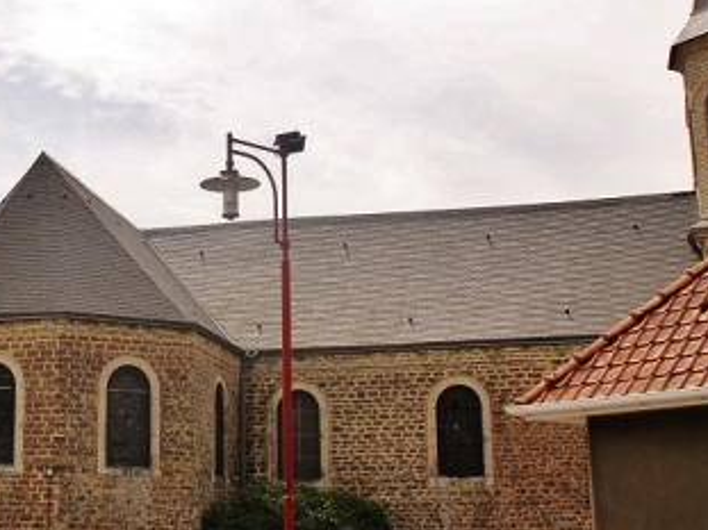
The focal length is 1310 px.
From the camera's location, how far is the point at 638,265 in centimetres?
2824

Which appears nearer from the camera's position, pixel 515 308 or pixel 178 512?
pixel 178 512

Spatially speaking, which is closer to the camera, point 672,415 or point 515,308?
point 672,415

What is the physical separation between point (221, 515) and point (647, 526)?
14102 mm

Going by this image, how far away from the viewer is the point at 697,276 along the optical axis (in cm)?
1151

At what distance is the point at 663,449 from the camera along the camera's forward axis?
34.8 feet

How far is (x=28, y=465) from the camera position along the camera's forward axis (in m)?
21.7

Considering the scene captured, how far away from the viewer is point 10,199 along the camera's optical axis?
2499 cm

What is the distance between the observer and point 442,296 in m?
28.0

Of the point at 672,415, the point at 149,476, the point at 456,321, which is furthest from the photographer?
the point at 456,321

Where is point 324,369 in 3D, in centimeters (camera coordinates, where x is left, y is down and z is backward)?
(62, 213, -2694)

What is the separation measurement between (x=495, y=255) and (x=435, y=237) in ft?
5.21

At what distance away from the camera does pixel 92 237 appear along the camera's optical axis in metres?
24.5

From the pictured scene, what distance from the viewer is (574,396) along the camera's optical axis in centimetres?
1079

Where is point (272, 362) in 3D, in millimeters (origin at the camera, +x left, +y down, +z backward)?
(1699, 2014, -27114)

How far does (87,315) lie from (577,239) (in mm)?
11787

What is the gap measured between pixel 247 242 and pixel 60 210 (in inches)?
268

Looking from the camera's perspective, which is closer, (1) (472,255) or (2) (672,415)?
(2) (672,415)

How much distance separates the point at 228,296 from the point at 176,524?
286 inches

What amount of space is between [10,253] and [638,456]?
15415 mm

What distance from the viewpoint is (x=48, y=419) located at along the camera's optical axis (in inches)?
860

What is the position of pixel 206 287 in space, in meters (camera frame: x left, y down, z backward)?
(3.32, 0.52, -29.37)

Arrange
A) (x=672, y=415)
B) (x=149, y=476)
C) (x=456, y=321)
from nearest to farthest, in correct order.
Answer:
(x=672, y=415) < (x=149, y=476) < (x=456, y=321)
